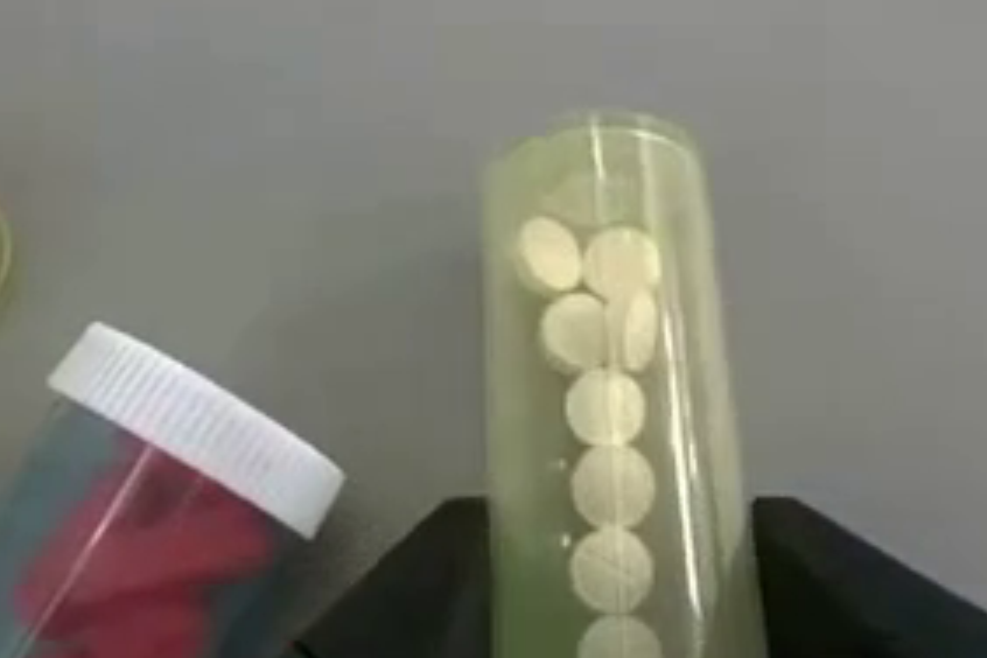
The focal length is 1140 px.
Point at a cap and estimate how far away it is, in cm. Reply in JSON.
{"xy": [113, 376], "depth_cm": 8.9}
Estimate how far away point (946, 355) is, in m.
0.12
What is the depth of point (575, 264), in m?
0.10
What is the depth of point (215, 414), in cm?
9.0
